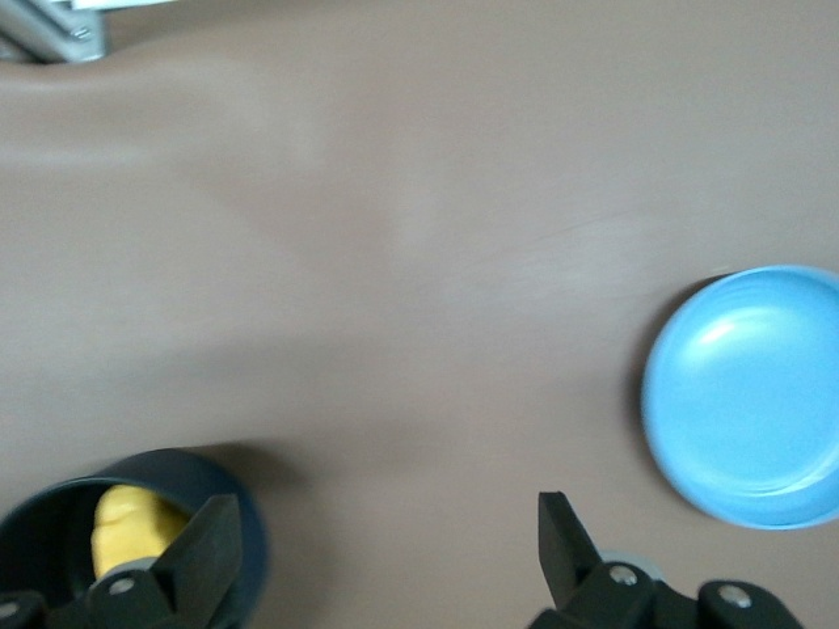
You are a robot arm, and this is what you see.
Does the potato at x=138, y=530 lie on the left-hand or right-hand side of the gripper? It's left for the potato at x=138, y=530.
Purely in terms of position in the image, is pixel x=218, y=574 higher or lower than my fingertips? Pixel x=218, y=574 is lower in the image.
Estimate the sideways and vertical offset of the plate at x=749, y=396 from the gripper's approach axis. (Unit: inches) You'd move 10.6 in to the right and 1.2 in down.
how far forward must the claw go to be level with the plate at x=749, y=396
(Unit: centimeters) Close to 22.7 cm.
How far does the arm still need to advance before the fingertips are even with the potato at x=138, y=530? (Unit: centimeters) The potato at x=138, y=530 is 17.3 cm ahead.
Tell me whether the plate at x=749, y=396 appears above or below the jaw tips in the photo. In the photo, the plate at x=749, y=396 is above the jaw tips.
